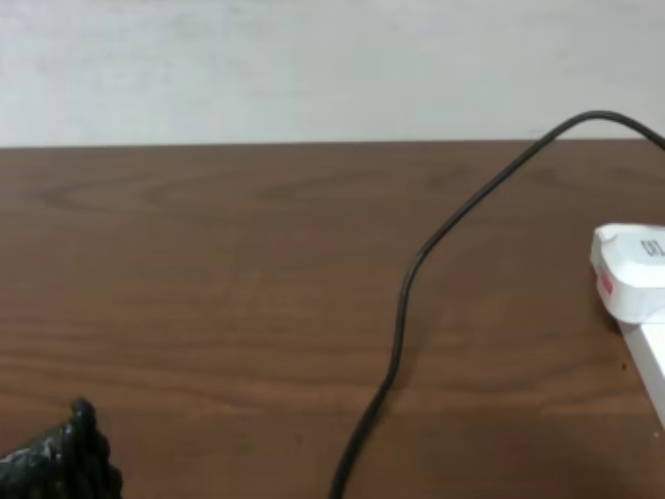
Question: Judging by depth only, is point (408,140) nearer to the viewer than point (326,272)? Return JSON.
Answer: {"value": false}

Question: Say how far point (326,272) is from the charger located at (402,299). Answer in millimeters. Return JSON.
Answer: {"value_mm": 65}

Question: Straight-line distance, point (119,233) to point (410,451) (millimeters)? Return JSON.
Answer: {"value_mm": 305}

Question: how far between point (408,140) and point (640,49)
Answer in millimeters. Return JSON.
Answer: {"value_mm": 229}

